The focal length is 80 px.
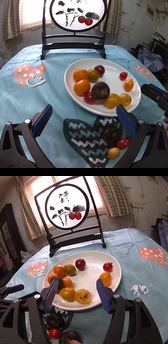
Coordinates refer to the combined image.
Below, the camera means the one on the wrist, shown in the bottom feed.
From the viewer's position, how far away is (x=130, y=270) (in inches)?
8.37

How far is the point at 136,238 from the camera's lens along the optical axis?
0.365 m

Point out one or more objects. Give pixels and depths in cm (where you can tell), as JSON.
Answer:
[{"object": "white plate", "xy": [95, 257], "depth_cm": 31.9}, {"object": "round painted screen", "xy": [67, 207], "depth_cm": 37.6}, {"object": "red tomato", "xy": [54, 333]}]

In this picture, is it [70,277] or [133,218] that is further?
[133,218]

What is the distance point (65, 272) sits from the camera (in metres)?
0.276

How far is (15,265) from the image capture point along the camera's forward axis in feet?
4.654

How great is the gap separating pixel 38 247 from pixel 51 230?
446 mm

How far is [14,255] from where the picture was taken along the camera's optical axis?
125.9 centimetres

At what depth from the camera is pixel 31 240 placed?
0.988 metres

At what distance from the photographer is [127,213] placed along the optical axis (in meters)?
0.696

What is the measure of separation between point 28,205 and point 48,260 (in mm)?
1110

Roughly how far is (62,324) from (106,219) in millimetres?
1094

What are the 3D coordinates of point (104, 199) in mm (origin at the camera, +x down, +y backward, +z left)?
(-643, -639, -237)

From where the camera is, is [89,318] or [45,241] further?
[45,241]

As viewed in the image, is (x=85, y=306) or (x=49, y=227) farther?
(x=49, y=227)

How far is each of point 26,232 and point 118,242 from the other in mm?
1284

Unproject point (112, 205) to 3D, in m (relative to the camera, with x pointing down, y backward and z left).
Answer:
(-0.566, -0.650, -0.315)

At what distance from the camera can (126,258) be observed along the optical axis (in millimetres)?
271
